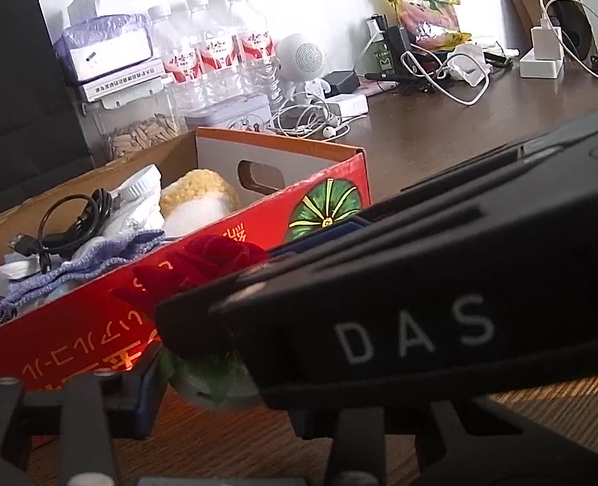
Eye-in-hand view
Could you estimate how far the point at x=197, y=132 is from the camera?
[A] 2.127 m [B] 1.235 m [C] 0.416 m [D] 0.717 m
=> C
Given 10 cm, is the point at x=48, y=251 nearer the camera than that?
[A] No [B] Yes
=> A
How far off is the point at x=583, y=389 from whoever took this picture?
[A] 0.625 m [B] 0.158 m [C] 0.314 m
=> B
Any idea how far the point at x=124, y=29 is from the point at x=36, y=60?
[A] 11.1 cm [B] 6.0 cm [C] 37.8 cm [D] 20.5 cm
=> A
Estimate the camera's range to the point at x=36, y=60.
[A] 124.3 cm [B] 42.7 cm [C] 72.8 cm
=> B
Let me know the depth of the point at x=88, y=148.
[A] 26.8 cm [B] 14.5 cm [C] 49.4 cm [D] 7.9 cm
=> C
